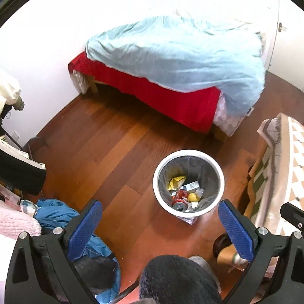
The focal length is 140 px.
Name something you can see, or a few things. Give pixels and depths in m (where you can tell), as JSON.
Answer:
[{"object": "small white-and-dark box", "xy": [191, 186], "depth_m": 0.612}, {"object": "clear bag", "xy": [209, 175]}, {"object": "crumpled yellow wrapper", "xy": [176, 182], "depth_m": 0.611}]

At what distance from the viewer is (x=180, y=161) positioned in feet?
1.845

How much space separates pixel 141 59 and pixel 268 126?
0.745m

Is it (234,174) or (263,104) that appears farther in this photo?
(263,104)

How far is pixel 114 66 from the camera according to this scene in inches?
33.37

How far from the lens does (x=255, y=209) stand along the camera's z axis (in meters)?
0.368

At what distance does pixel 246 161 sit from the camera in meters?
0.758

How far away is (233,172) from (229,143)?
0.212 metres

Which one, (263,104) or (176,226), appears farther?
(263,104)

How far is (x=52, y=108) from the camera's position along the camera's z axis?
117.7cm

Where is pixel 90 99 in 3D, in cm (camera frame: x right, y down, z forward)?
(-65.0, -55.5, 135.9)

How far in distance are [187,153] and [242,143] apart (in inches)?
22.25

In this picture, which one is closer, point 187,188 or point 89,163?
point 187,188

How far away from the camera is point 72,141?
1.045 metres

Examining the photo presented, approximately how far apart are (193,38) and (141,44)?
30.2cm

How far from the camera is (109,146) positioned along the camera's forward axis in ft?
3.152

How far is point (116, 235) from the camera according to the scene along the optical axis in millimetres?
628

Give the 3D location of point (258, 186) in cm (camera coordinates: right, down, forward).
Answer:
(43.6, 13.9, 45.8)
